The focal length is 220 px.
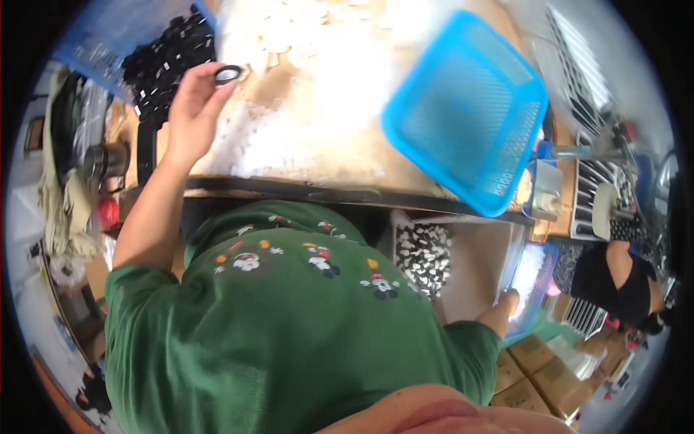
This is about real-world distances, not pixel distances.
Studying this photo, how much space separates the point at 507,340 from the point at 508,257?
1.654 ft

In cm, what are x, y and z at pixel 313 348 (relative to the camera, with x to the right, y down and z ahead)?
(-2.2, 8.2, 13.6)

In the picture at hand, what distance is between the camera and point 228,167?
0.348 m

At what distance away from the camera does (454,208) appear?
37.4 cm

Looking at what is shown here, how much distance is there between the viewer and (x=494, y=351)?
0.285 metres

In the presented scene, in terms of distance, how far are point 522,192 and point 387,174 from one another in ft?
1.014

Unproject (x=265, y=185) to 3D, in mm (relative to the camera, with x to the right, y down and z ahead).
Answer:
(-143, -77, 372)

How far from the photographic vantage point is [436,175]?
0.314 metres

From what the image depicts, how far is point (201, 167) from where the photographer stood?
352 millimetres

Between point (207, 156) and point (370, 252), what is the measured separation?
1.135 ft

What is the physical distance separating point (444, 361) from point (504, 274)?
19.46 inches

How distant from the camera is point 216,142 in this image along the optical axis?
343 millimetres

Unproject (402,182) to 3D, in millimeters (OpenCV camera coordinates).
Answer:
(102, -84, 385)

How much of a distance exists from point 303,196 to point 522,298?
934mm

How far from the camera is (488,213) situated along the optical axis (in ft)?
1.068

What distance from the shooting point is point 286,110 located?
13.13 inches

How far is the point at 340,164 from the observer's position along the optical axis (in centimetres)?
37.4
